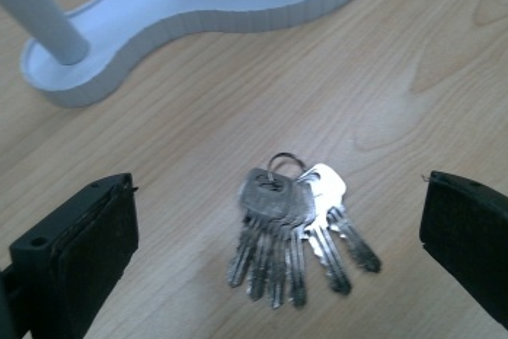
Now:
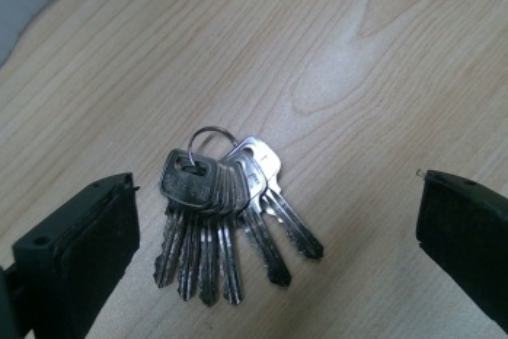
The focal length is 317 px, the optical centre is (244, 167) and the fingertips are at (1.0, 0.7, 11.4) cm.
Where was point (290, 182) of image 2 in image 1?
[351, 205]
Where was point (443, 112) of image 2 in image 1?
[486, 158]
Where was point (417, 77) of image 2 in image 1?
[462, 128]
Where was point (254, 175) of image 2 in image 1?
[321, 195]
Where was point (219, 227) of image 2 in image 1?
[289, 237]
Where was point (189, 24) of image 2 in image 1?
[269, 72]
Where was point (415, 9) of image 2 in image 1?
[459, 74]
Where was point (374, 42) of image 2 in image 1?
[424, 97]
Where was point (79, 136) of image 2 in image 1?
[170, 152]
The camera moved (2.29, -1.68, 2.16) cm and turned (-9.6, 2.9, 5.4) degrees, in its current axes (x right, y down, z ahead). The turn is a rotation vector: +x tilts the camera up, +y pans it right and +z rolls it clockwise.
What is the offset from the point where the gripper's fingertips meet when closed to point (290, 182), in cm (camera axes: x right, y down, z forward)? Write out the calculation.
Match in image 1: (351, 205)
Lens distortion: small
With the camera's turn undone = (351, 205) rotated by (9.6, -2.9, -5.4) degrees = (334, 142)
Parallax in x = 334 − 290 = 44 px
Pixels from centre = 334 − 244 = 90 px
Depth = (focal length × move right − pixels from centre × move ahead) / parallax = (317 × 2.29 − 90 × 2.16) / 44 = (725.93 − 194.4) / 44 = 531.53 / 44 = 12.1 cm
Right of the camera = (x − centre x) × depth / focal length = (290 − 244) × 12.1 / 317 = 1.8 cm
Down from the camera = (y − centre y) × depth / focal length = (182 − 167) × 12.1 / 317 = 0.6 cm
Offset = (right, down, depth) − fingertips = (1.8, 0.6, 12.1) − (1.0, 0.7, 11.4) = (0.8, -0.1, 0.7) cm
Between the fingers? maybe
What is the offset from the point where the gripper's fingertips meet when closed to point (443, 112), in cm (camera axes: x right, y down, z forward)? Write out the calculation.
Match in image 1: (486, 158)
Lens distortion: small
With the camera's turn undone = (486, 158) rotated by (9.6, -2.9, -5.4) degrees = (463, 84)
Parallax in y = 84 − 112 = -28 px
Pixels from centre = 84 − 167 = -83 px
Depth = (focal length × move down − pixels from centre × move ahead) / parallax = (317 × (-1.68) − (-83) × 2.16) / (-28) = (-532.56 − (-179.28)) / (-28) = -353.28 / (-28) = 12.6 cm
Right of the camera = (x − centre x) × depth / focal length = (443 − 244) × 12.6 / 317 = 7.9 cm
Down from the camera = (y − centre y) × depth / focal length = (112 − 167) × 12.6 / 317 = -2.2 cm
Offset = (right, down, depth) − fingertips = (7.9, -2.2, 12.6) − (1.0, 0.7, 11.4) = (6.9, -2.9, 1.2) cm
Between the fingers? no
